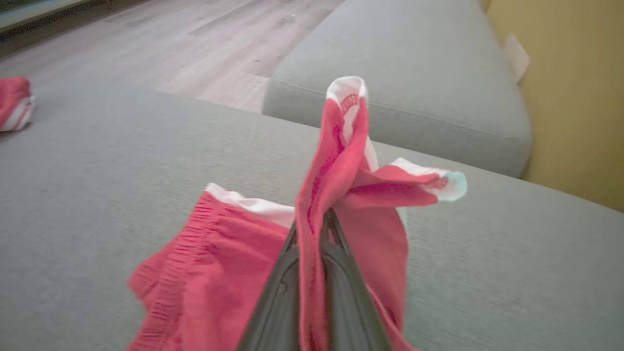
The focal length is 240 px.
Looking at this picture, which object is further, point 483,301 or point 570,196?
point 570,196

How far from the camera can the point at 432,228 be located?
23.7cm

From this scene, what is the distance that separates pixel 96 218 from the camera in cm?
22.4

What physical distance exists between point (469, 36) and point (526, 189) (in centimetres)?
60.0

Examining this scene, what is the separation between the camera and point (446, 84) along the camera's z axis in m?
0.48

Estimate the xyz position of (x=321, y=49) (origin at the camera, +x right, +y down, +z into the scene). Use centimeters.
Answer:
(2.2, -33.6, 55.0)

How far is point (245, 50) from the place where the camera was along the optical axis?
136.8 cm

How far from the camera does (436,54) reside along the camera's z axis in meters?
0.56

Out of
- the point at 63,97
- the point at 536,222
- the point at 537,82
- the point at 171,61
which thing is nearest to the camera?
the point at 536,222

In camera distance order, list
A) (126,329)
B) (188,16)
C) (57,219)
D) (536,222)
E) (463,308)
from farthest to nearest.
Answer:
(188,16)
(536,222)
(57,219)
(463,308)
(126,329)

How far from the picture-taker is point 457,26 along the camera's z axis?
0.71 meters

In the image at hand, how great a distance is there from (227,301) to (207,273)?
0.02 m

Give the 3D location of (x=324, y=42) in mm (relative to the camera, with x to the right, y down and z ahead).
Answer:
(30, -370, 575)

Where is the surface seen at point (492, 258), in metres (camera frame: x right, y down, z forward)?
(0.169, 0.059, 0.221)

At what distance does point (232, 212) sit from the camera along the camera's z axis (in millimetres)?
175

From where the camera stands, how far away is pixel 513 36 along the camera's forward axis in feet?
2.29

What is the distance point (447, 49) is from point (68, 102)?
2.563 ft

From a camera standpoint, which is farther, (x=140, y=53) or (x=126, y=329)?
(x=140, y=53)

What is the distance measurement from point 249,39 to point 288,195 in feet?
5.23

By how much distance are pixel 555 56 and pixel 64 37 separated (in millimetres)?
2427

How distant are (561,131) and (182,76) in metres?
1.40

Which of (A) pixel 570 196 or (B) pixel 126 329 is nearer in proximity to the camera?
(B) pixel 126 329

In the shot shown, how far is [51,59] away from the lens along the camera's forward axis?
1.26 meters
